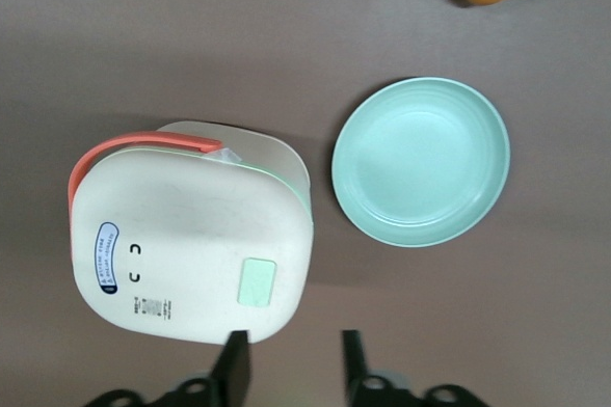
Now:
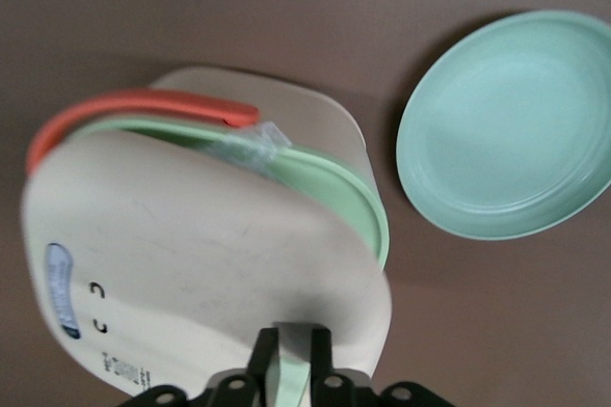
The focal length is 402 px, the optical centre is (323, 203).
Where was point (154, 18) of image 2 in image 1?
[152, 86]
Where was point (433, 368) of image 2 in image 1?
[386, 371]
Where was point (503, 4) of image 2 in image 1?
[399, 73]
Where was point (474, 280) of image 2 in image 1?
[409, 286]
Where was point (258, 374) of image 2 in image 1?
on the gripper
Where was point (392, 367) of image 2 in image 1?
hidden
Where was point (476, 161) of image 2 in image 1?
[396, 185]
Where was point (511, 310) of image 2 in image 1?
[444, 313]
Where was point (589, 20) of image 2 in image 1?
[456, 82]
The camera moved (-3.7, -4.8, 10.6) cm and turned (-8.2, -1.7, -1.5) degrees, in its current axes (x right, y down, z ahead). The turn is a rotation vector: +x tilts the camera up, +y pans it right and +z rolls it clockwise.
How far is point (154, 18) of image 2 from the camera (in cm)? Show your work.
In image 1: (152, 86)
Lens distortion: small
Without the rotation = (152, 86) rotated by (8.2, 1.7, 1.5) degrees = (161, 18)
Disparity in x = 161 - 154 = 7 px, too small to triangulate
Estimated depth: about 31.1 cm
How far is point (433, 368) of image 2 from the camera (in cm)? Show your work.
In image 1: (386, 371)
Lens distortion: small
Without the rotation = (386, 371) rotated by (8.2, 1.7, 1.5) degrees = (391, 309)
Disparity in y = 309 - 368 = -59 px
Pixels from centre = 309 - 203 = 106 px
Depth = (focal length * move down - pixels from centre * move ahead) / disparity = (402 * (-4.8) - 106 * 10.6) / (-59) = (-1929.6 - 1123.6) / (-59) = -3053.2 / (-59) = 51.7 cm
